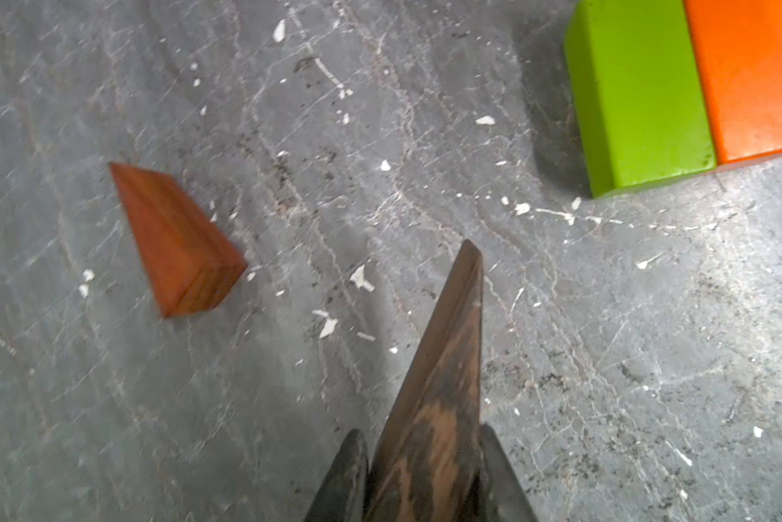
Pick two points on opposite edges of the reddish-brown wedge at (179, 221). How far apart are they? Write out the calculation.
Actual size ~ 6.2 cm
Endpoints: (163, 173), (210, 309)
Size in the image = sqrt((210 - 163)**2 + (309 - 173)**2) = 144 px
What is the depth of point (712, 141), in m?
0.117
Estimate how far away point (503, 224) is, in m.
0.153
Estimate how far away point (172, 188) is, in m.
0.173
